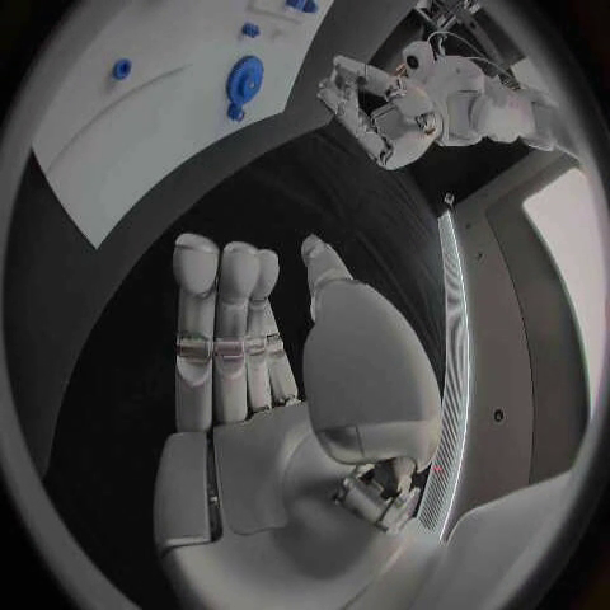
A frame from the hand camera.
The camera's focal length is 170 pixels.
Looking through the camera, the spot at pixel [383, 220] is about 119 cm away.
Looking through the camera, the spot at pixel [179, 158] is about 15 cm away.
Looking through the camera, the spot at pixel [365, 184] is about 117 cm away.
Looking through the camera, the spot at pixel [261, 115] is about 23 cm away.
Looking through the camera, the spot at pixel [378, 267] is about 102 cm away.
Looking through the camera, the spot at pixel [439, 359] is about 130 cm away.
